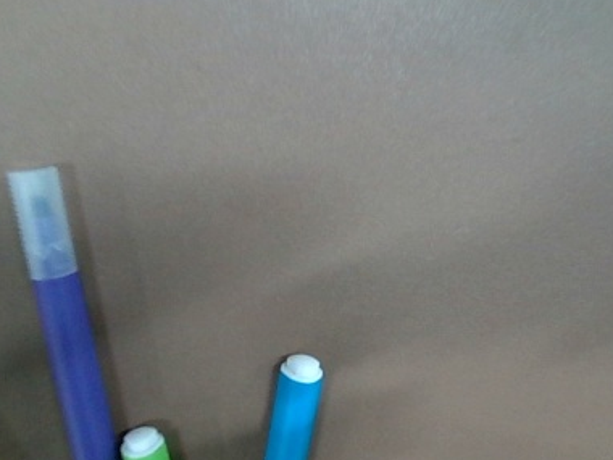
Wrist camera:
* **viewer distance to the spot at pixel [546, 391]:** 0.238 metres
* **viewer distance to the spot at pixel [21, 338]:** 0.221 metres
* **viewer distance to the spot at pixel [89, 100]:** 0.208 metres
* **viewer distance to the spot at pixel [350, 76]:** 0.211 metres
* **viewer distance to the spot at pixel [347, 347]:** 0.230 metres
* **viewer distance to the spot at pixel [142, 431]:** 0.225 metres
